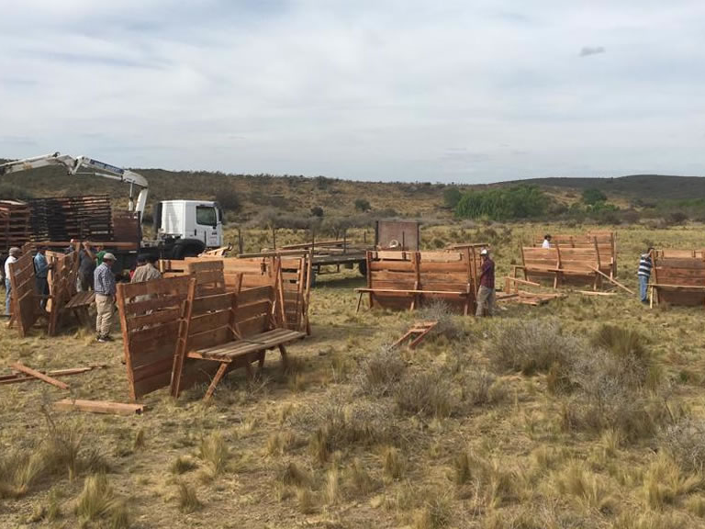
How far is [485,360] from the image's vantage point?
10.4 m

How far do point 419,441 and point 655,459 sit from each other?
2170 millimetres

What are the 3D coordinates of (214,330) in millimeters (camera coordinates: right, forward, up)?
(-1772, 8894, -845)

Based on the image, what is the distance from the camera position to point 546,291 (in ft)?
62.6

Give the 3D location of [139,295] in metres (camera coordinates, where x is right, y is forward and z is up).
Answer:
(-2.40, 7.86, -0.35)

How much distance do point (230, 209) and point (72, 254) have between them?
51342 mm

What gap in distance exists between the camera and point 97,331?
498 inches

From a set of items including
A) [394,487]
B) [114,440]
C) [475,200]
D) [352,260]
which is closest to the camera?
[394,487]

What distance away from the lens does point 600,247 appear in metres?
20.9

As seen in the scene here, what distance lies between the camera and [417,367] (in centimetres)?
989

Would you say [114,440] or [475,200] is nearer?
[114,440]

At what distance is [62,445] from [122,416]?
1.63 m

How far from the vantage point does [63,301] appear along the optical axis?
533 inches

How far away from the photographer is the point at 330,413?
271 inches

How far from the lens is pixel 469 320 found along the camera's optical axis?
45.2 ft

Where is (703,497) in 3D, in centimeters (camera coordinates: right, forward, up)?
(271, 516, -180)

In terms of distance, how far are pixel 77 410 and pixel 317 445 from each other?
11.1 feet

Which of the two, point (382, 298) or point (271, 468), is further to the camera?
point (382, 298)

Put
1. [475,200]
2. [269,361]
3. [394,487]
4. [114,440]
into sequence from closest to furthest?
1. [394,487]
2. [114,440]
3. [269,361]
4. [475,200]

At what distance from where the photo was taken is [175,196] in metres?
71.0

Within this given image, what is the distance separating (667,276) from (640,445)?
35.3ft

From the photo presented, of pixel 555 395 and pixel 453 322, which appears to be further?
pixel 453 322

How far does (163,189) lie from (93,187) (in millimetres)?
7421
